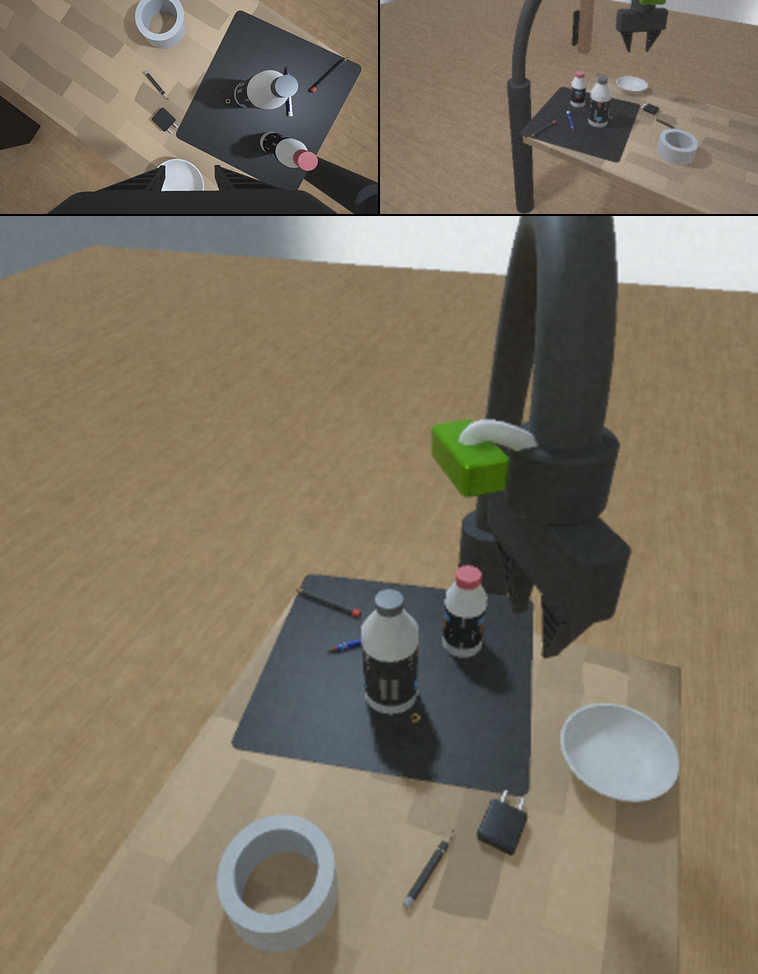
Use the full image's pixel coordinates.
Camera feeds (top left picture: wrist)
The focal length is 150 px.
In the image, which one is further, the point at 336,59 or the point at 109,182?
the point at 109,182

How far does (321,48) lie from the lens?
0.35 metres

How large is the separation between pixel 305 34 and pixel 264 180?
35.3 cm

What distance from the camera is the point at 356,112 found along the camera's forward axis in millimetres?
1008

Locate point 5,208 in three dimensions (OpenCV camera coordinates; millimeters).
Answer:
(-1373, 761, 1151)

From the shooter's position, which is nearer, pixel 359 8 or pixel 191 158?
pixel 191 158

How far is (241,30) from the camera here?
0.36 meters

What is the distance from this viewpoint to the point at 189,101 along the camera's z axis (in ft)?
1.22

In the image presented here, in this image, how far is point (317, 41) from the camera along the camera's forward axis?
1.163 feet

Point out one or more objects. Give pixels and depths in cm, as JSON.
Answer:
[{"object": "charger", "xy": [164, 120], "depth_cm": 36.1}, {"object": "bowl", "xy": [181, 176], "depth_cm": 37.1}, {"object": "bottle", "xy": [266, 90], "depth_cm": 23.1}, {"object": "pencil", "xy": [155, 83], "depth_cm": 36.8}]

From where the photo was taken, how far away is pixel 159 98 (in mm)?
376

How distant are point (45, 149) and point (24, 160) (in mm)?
187

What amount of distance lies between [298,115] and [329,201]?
1129mm

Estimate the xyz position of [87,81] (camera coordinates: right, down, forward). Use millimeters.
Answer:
(-255, -64, 385)

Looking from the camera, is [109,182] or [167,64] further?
[109,182]

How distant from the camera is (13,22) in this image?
39.4cm

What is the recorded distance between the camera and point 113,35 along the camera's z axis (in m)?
0.38

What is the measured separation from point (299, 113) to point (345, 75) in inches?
5.22
